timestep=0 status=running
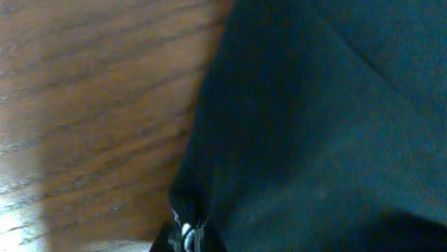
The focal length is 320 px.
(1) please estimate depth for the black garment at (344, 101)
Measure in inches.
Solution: about 4.7in
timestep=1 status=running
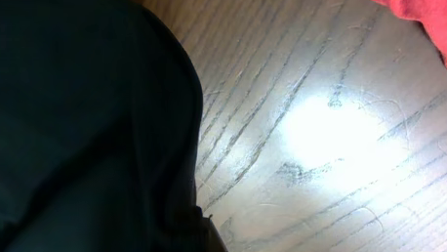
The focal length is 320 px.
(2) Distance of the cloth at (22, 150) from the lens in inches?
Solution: about 7.1in
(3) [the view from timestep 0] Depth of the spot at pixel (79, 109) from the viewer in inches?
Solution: about 3.4in
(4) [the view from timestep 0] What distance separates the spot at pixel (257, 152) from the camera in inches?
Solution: about 4.3in
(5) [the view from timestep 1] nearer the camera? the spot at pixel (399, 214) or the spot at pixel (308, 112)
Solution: the spot at pixel (308, 112)
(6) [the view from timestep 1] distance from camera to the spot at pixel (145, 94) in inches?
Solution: about 6.7in
